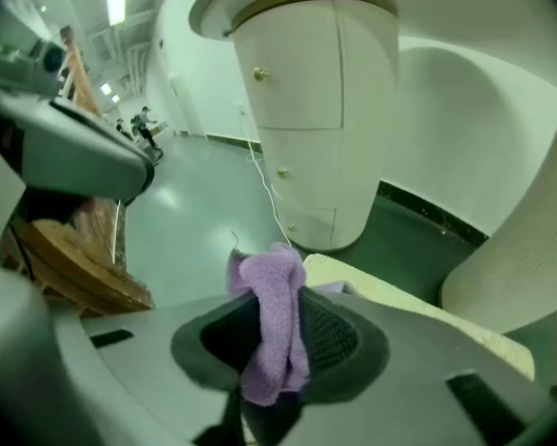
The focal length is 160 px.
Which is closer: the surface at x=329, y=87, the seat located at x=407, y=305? the seat located at x=407, y=305
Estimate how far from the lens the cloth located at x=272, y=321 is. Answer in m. 0.089 metres
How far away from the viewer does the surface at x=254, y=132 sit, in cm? 127.3 centimetres
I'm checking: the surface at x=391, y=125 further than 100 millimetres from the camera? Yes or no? yes
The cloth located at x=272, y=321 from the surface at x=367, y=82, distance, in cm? 35.4 centimetres
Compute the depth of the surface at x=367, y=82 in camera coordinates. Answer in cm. 18.7 centimetres
